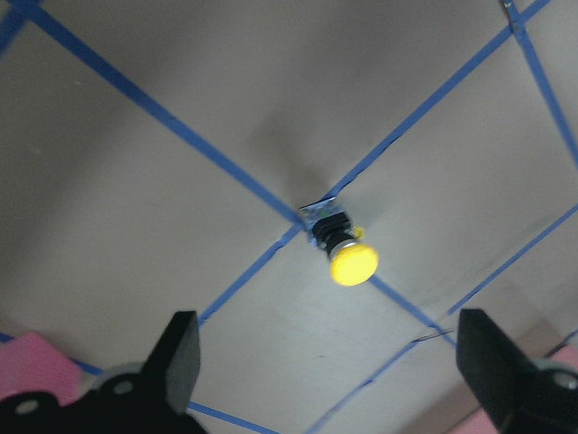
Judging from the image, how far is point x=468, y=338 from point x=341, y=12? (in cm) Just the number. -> 24.2
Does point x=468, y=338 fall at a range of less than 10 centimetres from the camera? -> Nope
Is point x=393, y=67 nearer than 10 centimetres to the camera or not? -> Nope
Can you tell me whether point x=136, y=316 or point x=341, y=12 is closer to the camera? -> point x=341, y=12
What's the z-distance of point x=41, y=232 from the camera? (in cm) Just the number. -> 32.1
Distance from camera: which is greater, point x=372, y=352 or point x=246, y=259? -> point x=372, y=352
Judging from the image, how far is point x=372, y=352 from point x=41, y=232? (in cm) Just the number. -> 36.9
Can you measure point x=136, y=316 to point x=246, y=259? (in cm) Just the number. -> 11.0
